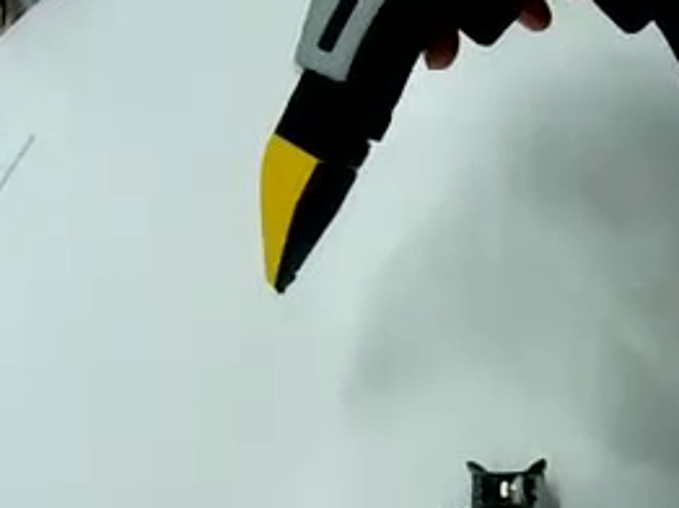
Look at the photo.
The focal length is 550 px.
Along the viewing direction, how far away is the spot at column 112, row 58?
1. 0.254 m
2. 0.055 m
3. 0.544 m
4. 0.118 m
3
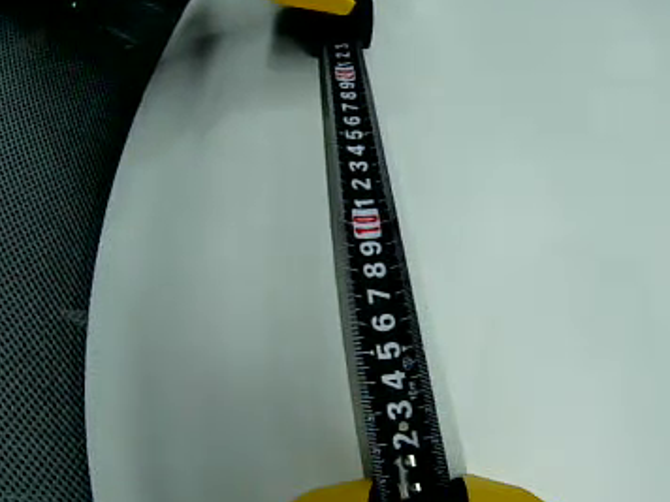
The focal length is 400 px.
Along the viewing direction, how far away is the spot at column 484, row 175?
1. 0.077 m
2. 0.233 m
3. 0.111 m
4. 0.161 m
4
